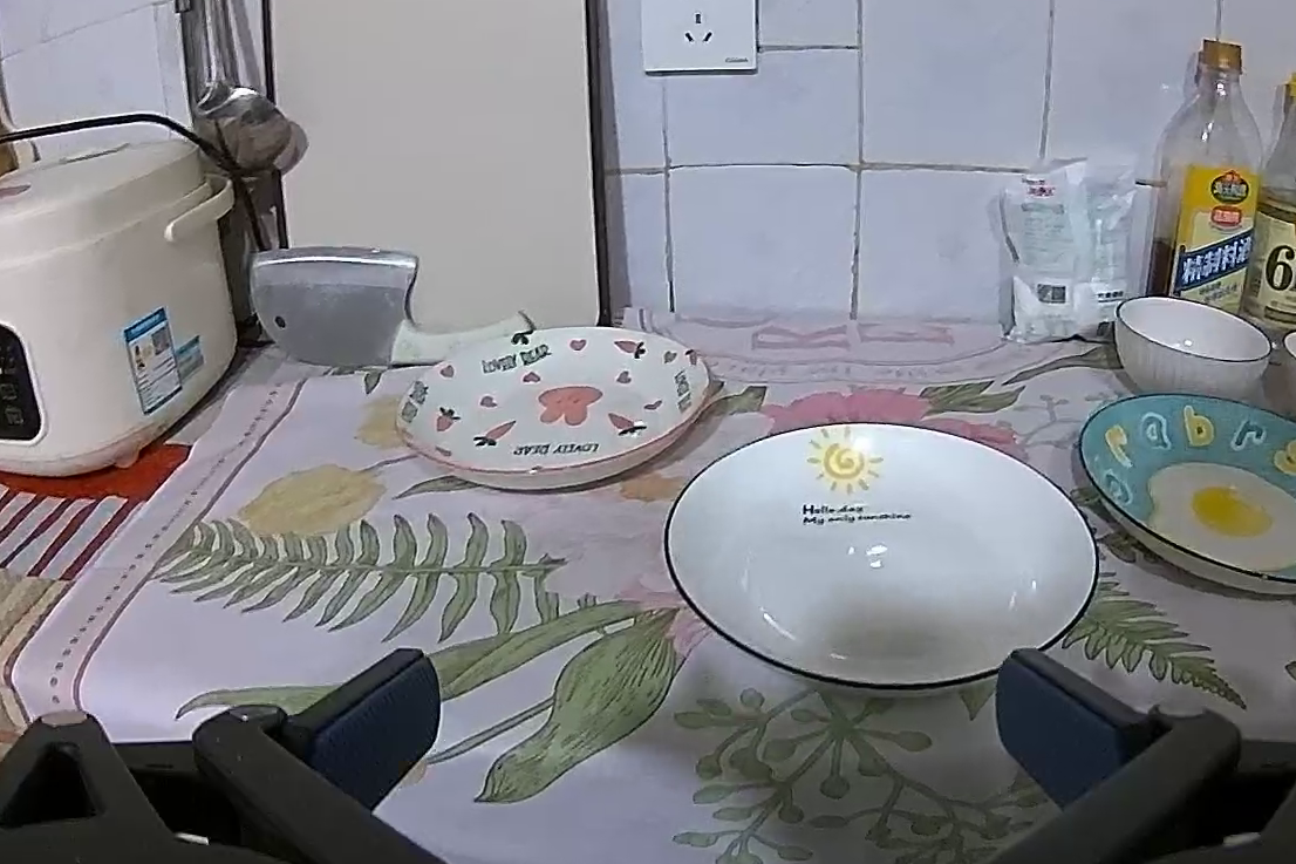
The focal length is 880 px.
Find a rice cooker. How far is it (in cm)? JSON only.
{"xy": [79, 305], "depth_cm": 46.7}
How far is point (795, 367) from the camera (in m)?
0.640
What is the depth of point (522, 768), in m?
0.336
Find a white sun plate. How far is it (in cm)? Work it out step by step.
Pixel: (881, 539)
Opposite edges: (664, 529), (1096, 581)
Size in the image = sqrt((1096 - 664)^2 + (581 - 529)^2) = 435 px
Real size ≈ 20.2 cm
Distance from the camera = focal length * real size / size in the image = 880 * 20.2 / 435 = 40.9 cm
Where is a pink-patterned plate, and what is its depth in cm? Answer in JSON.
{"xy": [559, 405], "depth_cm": 58.3}
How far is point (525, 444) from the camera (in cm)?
54.2
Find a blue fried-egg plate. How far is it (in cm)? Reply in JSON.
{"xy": [1233, 492], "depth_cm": 45.9}
